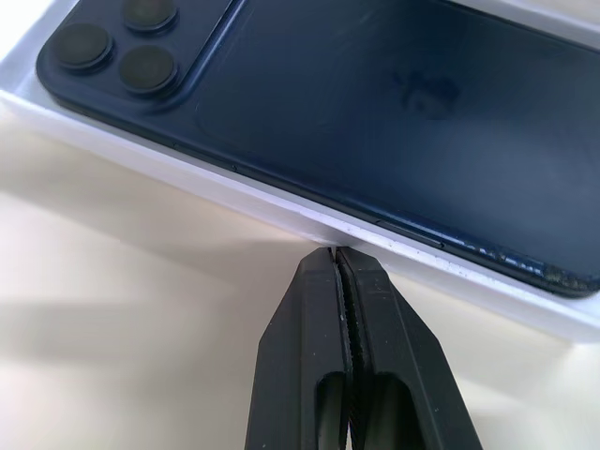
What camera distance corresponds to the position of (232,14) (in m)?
0.10

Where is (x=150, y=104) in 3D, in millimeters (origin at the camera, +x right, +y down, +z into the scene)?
(-37, -30, 90)

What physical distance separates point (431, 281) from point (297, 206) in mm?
42

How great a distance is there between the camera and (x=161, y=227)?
0.11m

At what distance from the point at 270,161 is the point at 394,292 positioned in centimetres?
4.1

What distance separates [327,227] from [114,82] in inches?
2.54

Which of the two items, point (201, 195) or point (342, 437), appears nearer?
point (342, 437)

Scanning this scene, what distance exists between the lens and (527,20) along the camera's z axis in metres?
0.12

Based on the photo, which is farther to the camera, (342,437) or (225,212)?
(225,212)

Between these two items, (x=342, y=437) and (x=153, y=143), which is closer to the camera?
(x=342, y=437)

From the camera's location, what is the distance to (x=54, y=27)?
0.348 feet

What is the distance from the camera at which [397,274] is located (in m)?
0.10

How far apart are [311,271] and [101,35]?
81 millimetres

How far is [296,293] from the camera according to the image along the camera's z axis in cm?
7.3

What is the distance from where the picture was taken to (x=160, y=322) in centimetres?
9.9

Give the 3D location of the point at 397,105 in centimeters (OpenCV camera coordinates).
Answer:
(2.6, -3.2, 9.7)

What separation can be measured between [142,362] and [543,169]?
0.12m

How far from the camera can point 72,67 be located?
0.09 m

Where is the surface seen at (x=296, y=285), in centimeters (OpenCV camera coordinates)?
(-0.1, 1.2, 7.6)

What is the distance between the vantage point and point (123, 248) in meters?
0.10

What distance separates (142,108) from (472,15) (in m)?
0.10
